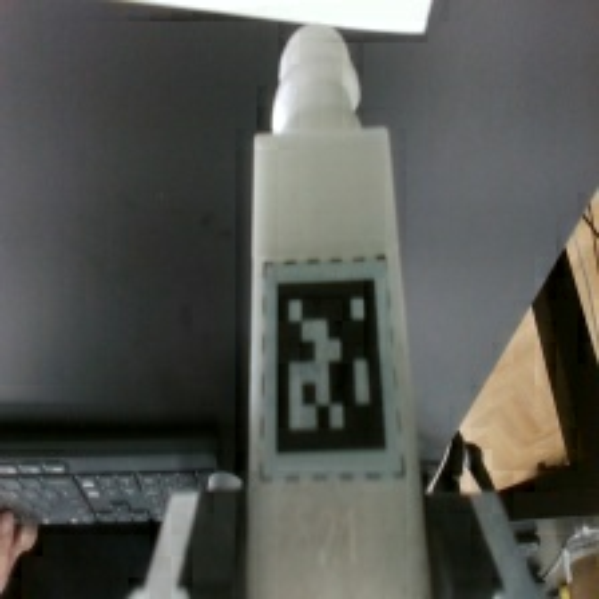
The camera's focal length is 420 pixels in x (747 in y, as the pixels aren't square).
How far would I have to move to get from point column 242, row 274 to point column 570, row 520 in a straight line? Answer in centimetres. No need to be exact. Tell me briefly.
roughly 67 cm
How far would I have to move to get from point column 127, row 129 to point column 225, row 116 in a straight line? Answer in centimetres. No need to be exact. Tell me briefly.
roughly 6 cm
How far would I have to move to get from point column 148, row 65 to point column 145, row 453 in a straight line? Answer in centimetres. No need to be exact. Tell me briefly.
roughly 26 cm
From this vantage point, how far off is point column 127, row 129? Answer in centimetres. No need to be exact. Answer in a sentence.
That's 24 cm.
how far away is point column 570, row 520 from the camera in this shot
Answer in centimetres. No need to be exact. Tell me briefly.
71 cm or so.
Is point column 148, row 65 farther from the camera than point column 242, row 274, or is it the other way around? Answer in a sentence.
The more distant is point column 242, row 274.
